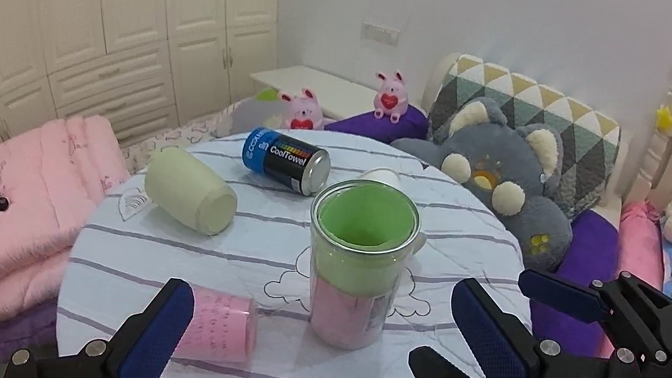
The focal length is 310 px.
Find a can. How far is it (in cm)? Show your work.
Position in the image: (297, 165)
Endpoints: (243, 145), (327, 177)
Apparent size = √((327 − 243)² + (177 − 145)²) = 90 px
True size ≈ 12.3 cm
Distance = focal length × true size / apparent size = 310 × 12.3 / 90 = 42.4 cm
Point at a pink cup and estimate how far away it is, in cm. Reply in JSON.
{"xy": [221, 332], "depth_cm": 20.1}
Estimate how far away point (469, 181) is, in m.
0.814
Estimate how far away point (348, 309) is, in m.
0.202
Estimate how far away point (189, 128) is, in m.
1.520
